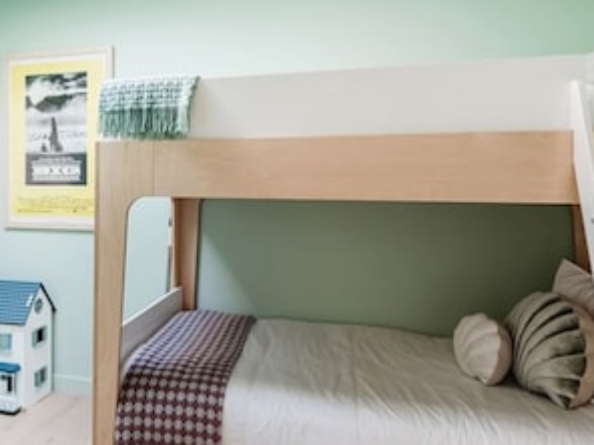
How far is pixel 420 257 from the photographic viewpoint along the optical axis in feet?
8.84

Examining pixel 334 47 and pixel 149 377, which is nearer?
pixel 149 377

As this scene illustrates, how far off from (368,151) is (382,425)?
2.73ft

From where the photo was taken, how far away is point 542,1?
8.48ft

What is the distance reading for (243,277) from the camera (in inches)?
108

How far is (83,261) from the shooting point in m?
2.72

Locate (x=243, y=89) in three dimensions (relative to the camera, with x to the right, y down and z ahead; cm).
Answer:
(-18, -44, 163)

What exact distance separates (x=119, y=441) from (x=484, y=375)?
51.7 inches

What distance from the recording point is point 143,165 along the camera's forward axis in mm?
1628

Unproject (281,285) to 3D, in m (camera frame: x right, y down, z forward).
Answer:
(-0.11, 0.33, 2.74)

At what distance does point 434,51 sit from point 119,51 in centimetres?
164

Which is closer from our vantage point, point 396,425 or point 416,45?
point 396,425

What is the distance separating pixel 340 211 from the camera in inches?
106

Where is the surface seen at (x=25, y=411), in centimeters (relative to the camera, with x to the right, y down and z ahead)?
(-145, 103, 245)

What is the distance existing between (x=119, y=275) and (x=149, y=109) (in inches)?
23.3

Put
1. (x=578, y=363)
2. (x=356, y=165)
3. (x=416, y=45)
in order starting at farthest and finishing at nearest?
(x=416, y=45) > (x=578, y=363) > (x=356, y=165)

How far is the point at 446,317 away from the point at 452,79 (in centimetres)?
141

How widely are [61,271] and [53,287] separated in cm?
11

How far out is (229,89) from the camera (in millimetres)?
1627

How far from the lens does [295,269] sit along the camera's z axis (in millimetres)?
2734

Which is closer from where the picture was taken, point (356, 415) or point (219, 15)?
point (356, 415)

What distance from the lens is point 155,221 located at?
2.74 m

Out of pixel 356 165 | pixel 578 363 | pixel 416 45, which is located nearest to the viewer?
pixel 356 165
